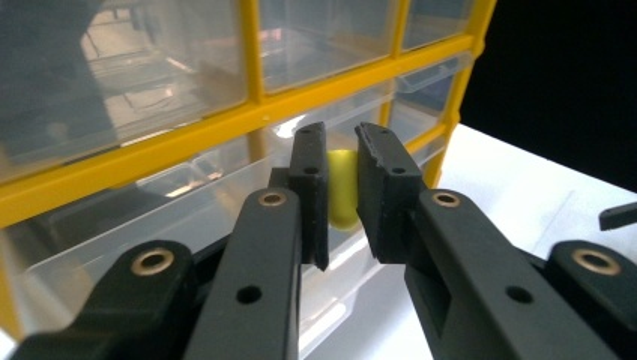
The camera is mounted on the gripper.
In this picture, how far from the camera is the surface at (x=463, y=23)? 11.9 inches
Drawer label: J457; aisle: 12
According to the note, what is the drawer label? J457
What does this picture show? A dark gripper holds a small yellow object between its fingers in front of a yellow-framed cabinet with clear plastic drawers, one of them pulled open.
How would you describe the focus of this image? Slightly soft and blurry
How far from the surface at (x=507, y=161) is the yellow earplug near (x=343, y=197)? 20.4 inches
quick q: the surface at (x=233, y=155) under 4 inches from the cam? no
